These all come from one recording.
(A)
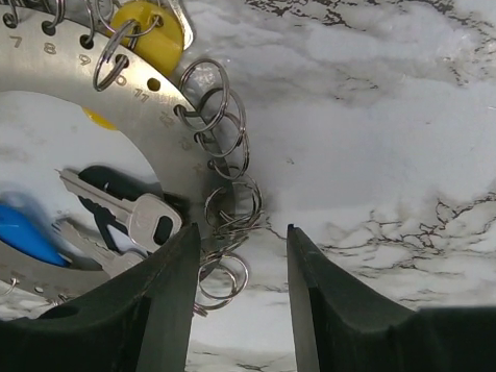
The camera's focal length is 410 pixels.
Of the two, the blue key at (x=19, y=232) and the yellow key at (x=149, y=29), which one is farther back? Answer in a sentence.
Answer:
The blue key is the farther one.
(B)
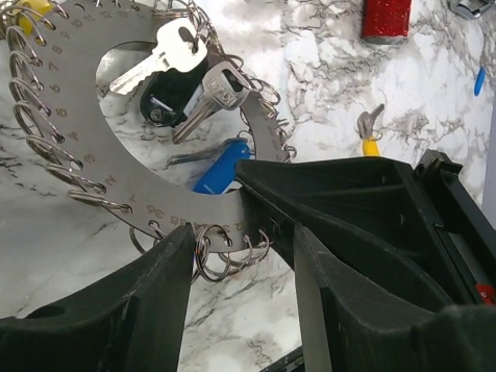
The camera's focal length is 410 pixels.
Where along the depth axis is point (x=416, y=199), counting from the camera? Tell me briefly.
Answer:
Around 6.9 inches.
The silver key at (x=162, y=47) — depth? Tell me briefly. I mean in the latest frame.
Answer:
8.1 inches.
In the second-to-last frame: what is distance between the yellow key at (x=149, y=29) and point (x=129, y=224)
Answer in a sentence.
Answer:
It comes to 3.0 inches.
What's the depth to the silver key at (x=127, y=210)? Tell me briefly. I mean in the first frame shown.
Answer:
Around 6.3 inches.
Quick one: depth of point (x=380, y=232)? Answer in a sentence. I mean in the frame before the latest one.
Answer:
That's 6.4 inches.
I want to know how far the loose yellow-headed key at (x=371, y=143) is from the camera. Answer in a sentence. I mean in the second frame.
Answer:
The loose yellow-headed key at (x=371, y=143) sits about 16.2 inches away.
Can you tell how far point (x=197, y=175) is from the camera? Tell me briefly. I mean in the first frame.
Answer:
About 5.9 inches.
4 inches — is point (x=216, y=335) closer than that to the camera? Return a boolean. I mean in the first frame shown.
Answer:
false
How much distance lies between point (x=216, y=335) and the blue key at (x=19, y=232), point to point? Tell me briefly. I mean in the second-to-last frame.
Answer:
Straight line: 4.3 inches.
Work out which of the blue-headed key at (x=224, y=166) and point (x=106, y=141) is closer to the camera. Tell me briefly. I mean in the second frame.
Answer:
Point (x=106, y=141), by the look of it.
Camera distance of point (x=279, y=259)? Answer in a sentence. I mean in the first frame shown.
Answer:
I'd say 7.1 inches.
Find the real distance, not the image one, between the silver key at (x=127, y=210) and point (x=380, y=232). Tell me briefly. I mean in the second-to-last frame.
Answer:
Roughly 3.9 inches in a straight line.
